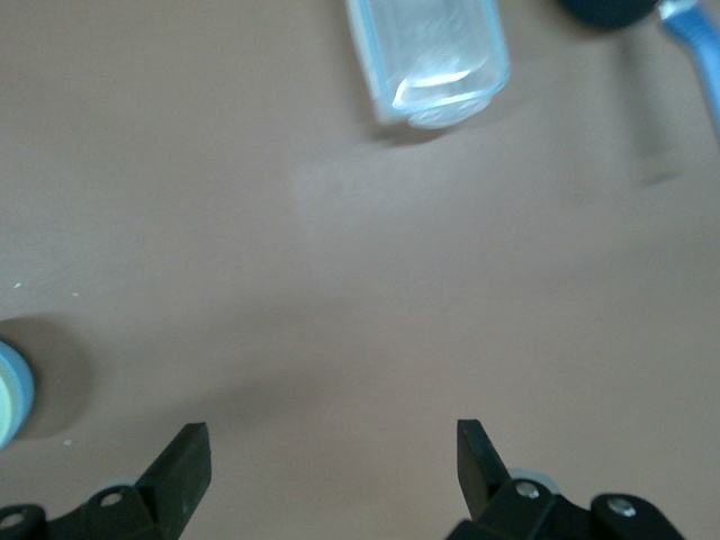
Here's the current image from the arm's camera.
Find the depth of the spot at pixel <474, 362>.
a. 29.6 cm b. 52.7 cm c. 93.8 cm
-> b
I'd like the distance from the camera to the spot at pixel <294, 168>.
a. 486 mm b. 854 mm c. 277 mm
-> a
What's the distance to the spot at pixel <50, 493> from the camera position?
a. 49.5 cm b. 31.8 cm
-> a
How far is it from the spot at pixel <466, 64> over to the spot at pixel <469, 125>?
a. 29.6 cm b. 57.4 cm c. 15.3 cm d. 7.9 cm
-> d
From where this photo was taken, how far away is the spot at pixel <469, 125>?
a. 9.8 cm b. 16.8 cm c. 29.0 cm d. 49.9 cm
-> d
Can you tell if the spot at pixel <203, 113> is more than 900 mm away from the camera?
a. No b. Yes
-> a
